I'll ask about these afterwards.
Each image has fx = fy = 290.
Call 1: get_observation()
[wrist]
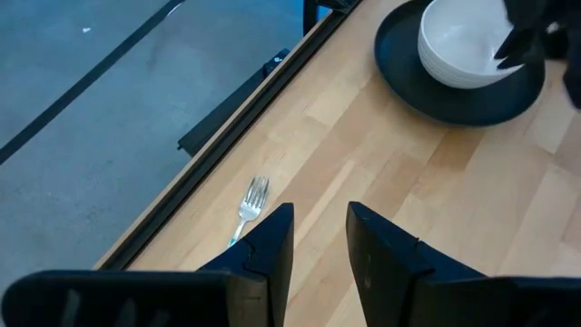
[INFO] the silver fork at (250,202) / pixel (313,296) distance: 5.7 in
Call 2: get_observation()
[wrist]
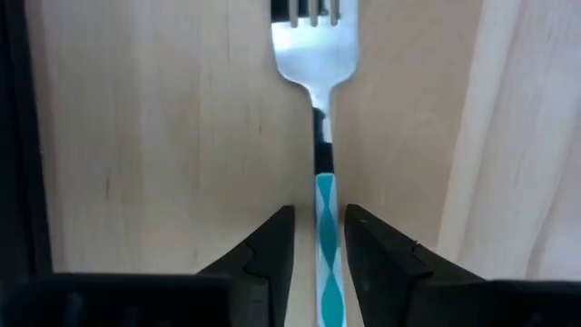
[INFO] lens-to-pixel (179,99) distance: 3.7 in
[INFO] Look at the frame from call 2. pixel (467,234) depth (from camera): 4.4 in
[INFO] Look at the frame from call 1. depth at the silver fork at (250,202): 15.7 in
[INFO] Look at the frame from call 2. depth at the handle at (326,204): 3.9 in
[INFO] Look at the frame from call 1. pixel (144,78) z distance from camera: 57.1 in
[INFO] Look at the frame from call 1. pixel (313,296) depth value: 14.0 in
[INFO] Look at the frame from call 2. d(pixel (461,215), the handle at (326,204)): 2.1 in
